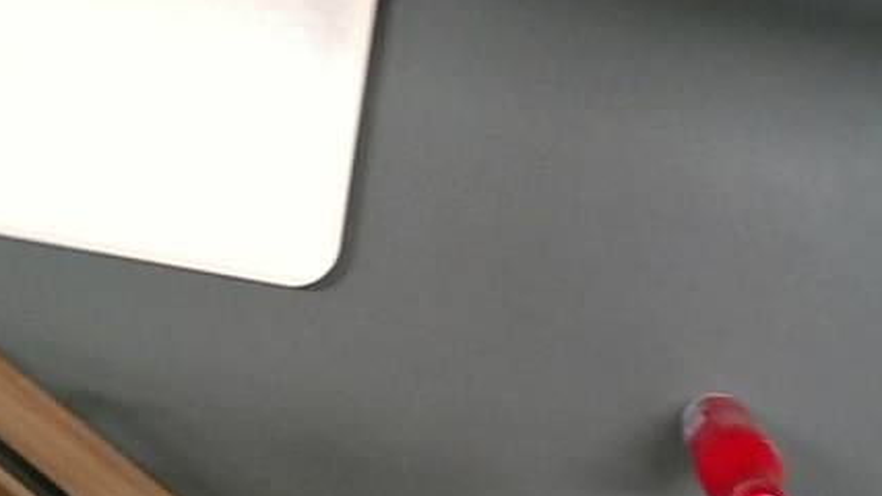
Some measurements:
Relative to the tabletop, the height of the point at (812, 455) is 0.0 cm.
